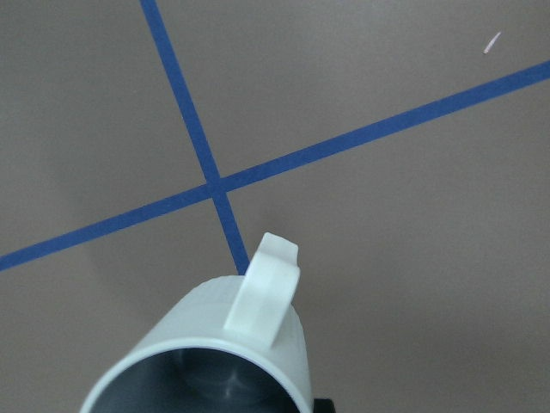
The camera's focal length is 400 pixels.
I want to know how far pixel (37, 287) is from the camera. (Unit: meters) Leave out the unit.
0.284
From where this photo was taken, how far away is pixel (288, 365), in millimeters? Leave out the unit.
141
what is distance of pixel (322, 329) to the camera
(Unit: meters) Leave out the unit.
0.261
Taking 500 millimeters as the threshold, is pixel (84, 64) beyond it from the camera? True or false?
false
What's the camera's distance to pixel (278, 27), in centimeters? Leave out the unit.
25.2
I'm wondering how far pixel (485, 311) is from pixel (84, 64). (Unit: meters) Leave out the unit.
0.307
